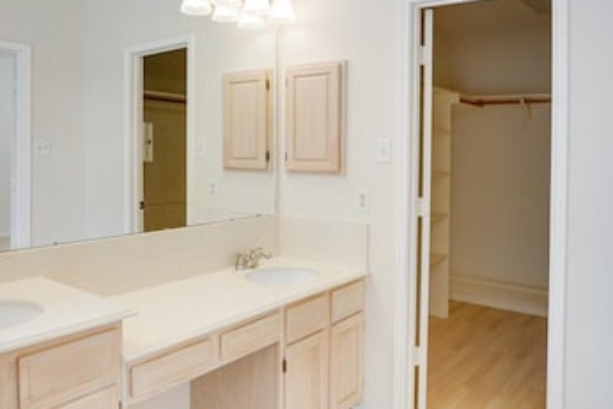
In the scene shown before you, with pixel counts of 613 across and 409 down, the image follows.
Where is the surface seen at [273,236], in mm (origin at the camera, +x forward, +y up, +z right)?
(3002, -169, -194)

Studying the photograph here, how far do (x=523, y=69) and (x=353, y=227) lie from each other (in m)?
2.78

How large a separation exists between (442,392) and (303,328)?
1253 millimetres

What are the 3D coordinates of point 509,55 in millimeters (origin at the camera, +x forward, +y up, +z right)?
(4714, 1315, 1752)

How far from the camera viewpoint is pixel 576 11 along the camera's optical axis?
2164 millimetres

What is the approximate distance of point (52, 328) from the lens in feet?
4.71

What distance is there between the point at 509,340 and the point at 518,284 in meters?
0.85

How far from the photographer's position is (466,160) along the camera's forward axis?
4918 millimetres

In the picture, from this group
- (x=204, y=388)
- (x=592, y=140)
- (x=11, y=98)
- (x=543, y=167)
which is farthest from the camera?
(x=543, y=167)

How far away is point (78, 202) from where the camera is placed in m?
2.05

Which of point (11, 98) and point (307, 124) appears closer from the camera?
point (11, 98)

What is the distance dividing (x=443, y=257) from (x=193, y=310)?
290 cm

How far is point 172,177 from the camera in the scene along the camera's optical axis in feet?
8.18

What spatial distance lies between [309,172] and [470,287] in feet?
8.76

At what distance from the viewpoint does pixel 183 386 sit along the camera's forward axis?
2.62 m

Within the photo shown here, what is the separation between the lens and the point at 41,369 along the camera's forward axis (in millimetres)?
1432

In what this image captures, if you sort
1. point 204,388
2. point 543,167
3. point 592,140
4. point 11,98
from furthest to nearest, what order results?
point 543,167 > point 204,388 > point 592,140 > point 11,98

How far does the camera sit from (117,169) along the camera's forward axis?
86.4 inches

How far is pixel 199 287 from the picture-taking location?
2.38m

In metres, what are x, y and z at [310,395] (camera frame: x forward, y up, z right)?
(2.49, -0.85, 0.01)

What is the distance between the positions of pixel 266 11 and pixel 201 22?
0.38 m

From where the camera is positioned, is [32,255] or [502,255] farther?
[502,255]

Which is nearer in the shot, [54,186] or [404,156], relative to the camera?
[54,186]
